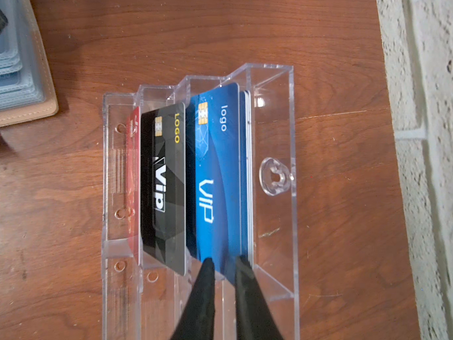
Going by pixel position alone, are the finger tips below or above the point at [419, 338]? Above
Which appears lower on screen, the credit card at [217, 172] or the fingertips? The fingertips
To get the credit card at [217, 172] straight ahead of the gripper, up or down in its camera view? Up
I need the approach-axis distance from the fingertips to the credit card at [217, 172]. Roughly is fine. 3 centimeters
